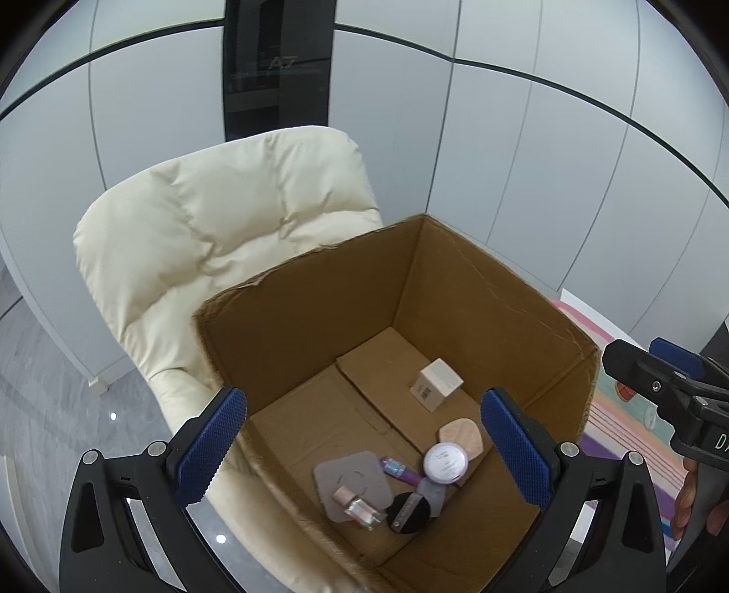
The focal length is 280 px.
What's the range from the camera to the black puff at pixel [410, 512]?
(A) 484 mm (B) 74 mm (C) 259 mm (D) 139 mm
C
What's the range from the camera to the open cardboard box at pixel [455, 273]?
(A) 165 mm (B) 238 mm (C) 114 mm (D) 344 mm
D
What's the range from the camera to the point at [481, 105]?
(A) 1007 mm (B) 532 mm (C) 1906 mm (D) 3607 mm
A
